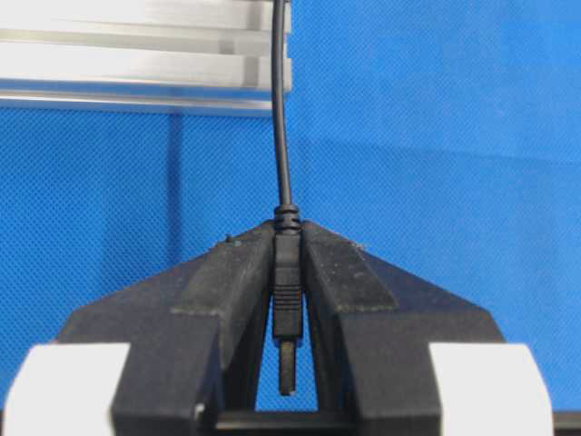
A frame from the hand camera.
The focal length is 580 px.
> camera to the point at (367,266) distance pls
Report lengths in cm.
Approximately 10.6cm.
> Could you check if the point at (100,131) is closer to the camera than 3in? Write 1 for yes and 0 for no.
0
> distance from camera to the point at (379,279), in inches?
It's 3.8in away.
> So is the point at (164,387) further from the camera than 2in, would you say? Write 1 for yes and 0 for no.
1
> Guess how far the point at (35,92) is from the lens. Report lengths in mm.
Its depth is about 175mm.
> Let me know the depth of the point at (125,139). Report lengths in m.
0.188m, roughly.
